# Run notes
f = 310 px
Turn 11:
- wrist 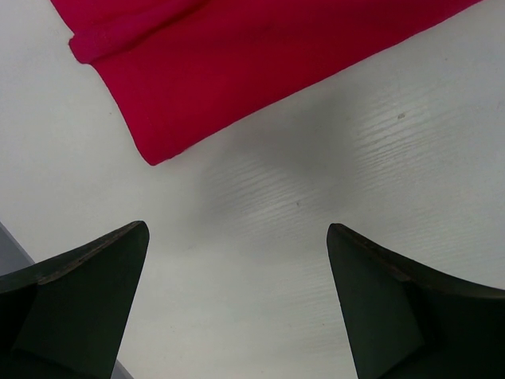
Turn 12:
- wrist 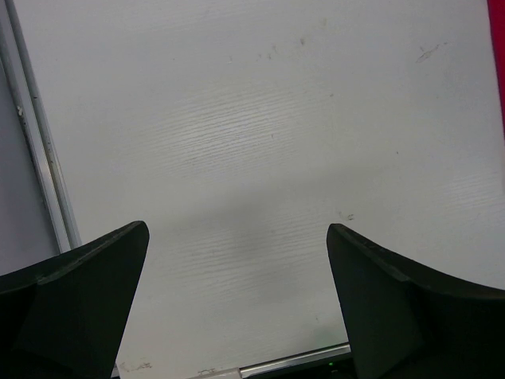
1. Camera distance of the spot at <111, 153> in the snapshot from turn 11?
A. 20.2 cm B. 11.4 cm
A. 20.2 cm
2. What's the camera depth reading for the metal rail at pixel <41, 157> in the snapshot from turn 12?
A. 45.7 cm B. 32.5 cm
B. 32.5 cm
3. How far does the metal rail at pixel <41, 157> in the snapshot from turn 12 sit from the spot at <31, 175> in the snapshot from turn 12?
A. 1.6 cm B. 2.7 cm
B. 2.7 cm
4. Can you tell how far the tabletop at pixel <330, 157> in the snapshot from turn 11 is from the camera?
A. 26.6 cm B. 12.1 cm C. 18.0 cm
C. 18.0 cm
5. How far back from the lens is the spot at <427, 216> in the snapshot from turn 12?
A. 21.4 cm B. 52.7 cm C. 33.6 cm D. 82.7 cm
C. 33.6 cm
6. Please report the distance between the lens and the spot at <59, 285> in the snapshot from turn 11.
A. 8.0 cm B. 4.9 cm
A. 8.0 cm
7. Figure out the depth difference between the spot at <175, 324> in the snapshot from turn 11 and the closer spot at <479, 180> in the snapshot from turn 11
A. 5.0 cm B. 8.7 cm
B. 8.7 cm
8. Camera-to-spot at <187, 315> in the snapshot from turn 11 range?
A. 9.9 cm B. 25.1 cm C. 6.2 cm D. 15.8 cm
B. 25.1 cm
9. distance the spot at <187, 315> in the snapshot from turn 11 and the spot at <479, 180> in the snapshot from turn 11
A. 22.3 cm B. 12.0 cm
A. 22.3 cm
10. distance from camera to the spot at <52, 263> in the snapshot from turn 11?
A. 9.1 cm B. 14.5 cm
A. 9.1 cm
